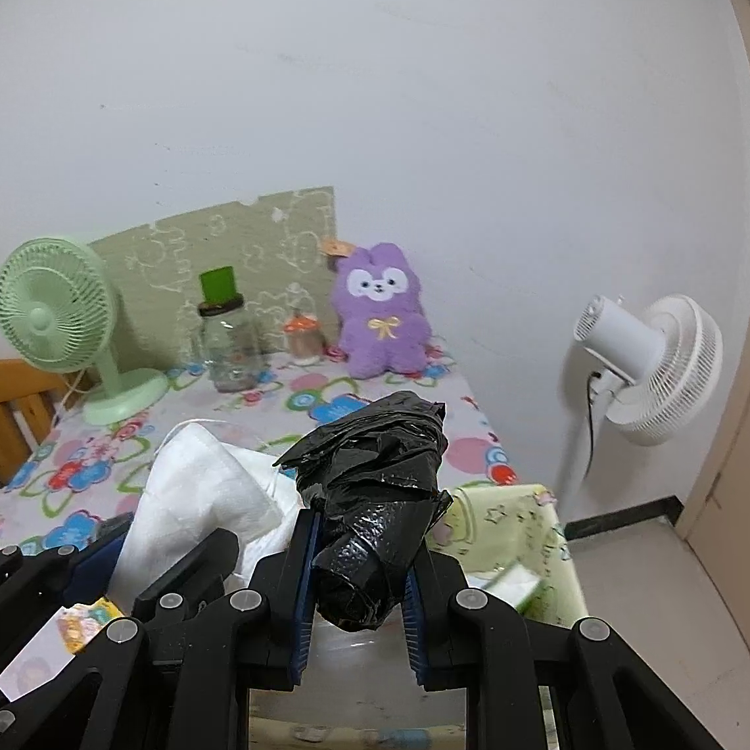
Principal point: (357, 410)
1. What is the position of the white floor fan in cm, measured from the camera along the axes x forward, y right, z down?
53.7, 52.3, -10.8
2. What is the camera-relative position of the purple plush, in cm, with the axes x forward, y right, z down?
57.8, 4.4, -13.1
